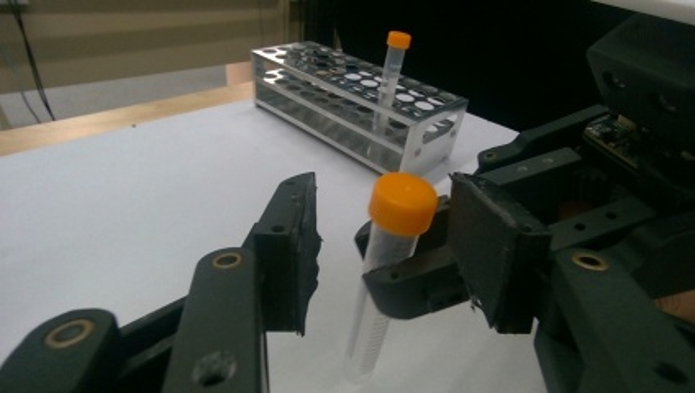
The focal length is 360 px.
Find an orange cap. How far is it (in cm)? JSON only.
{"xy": [404, 195], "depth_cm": 11.5}
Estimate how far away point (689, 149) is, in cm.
11.6
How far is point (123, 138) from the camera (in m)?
0.376
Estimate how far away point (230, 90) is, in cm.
55.7
